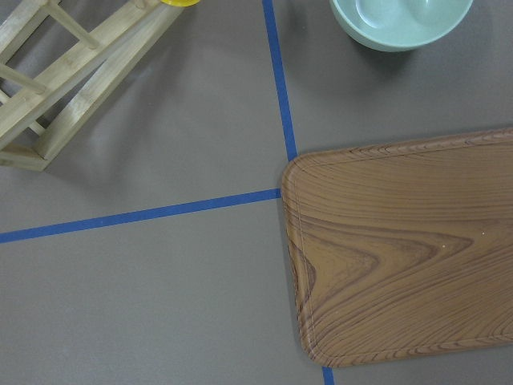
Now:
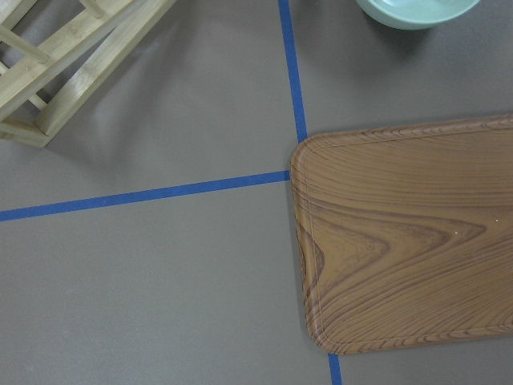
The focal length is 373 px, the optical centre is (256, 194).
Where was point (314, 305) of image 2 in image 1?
[307, 320]
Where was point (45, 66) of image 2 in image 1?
[42, 97]
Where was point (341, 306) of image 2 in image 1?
[333, 320]
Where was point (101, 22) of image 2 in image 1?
[95, 52]
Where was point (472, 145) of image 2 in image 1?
[457, 161]
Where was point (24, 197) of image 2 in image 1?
[24, 219]
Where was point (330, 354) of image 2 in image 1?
[324, 367]
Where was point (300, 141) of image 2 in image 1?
[290, 160]
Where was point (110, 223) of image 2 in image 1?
[107, 243]
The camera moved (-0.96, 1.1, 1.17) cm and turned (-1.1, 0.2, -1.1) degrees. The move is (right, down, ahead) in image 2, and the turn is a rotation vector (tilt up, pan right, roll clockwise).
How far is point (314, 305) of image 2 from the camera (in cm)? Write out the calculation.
Match in image 1: (307, 320)
Lens distortion: small
Without the rotation = (307, 320) rotated by (1.1, -0.2, 1.1) degrees = (303, 313)
Disparity in x = 303 − 314 = -11 px
Pixels from centre = 303 − 256 = 47 px
Depth = (focal length × move right − pixels from centre × move ahead) ÷ disparity = (373 × (-0.96) − 47 × 1.17) ÷ (-11) = (-358.08 − 54.99) ÷ (-11) = -413.07 ÷ (-11) = 37.6 cm
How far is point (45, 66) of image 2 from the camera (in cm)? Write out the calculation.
Match in image 1: (42, 97)
Lens distortion: small
Without the rotation = (42, 97) rotated by (1.1, -0.2, 1.1) degrees = (41, 85)
Disparity in y = 85 − 66 = 19 px
Pixels from centre = 85 − 194 = -109 px
Depth = (focal length × move down − pixels from centre × move ahead) ÷ disparity = (373 × 1.1 − (-109) × 1.17) ÷ 19 = (410.3 − (-127.53)) ÷ 19 = 537.83 ÷ 19 = 28.3 cm
